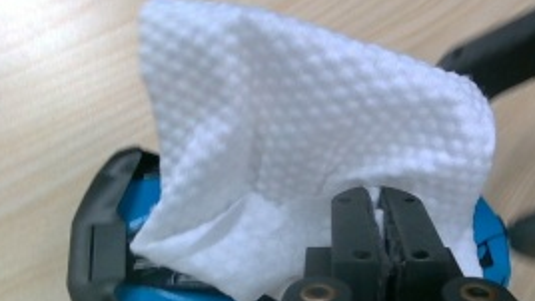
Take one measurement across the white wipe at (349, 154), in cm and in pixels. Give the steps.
Actual span ≈ 7.1 cm
Edges: (159, 148), (491, 160)
Apparent span = √((491 − 159)² + (160 − 148)²) = 332 px
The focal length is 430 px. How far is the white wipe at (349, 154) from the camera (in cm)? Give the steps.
Distance = focal length × actual span ÷ apparent span = 430 × 7.1 ÷ 332 = 9.2 cm
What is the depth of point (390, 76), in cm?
8.4
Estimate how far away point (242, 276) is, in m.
0.10
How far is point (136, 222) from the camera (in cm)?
13.0
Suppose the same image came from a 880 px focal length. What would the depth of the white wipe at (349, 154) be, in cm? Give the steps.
Distance = focal length × actual span ÷ apparent span = 880 × 7.1 ÷ 332 = 18.8 cm
